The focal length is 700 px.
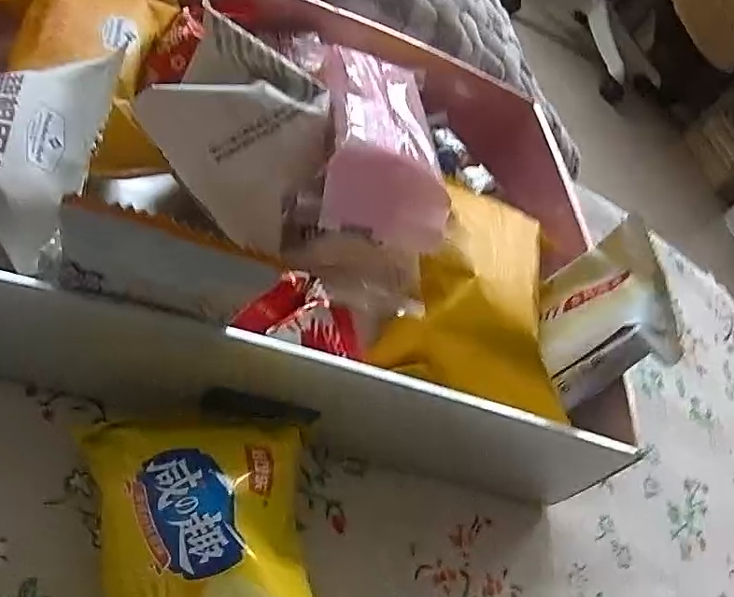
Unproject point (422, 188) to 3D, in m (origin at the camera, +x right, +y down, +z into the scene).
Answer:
(0.018, -0.034, 0.216)

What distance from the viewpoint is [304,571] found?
0.548 ft

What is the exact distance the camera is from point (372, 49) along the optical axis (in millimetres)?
309

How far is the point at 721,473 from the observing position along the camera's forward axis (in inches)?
13.25

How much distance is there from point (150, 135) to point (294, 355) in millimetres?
80

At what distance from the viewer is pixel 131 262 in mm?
143

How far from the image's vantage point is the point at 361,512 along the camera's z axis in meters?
0.203

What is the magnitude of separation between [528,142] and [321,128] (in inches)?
5.88

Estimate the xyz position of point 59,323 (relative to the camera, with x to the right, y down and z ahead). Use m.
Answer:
(-0.072, 0.004, 0.154)

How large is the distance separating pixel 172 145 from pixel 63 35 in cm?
6.2

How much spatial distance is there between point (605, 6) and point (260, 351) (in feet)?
6.008

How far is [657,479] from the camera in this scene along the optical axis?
29.7 cm

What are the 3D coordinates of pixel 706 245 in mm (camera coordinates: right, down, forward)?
(768, -153, 1449)

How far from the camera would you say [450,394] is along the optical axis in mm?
184

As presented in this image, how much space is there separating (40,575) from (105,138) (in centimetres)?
12.3

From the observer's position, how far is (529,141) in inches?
12.99

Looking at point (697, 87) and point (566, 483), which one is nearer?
point (566, 483)

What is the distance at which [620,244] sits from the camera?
24.5 cm

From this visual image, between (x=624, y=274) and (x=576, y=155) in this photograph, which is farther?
(x=576, y=155)

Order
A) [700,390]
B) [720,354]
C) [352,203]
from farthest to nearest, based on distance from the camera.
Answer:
1. [720,354]
2. [700,390]
3. [352,203]

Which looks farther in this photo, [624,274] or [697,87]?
[697,87]

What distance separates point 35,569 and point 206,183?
0.120 metres

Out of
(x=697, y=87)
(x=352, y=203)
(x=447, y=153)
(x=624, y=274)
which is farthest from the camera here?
(x=697, y=87)
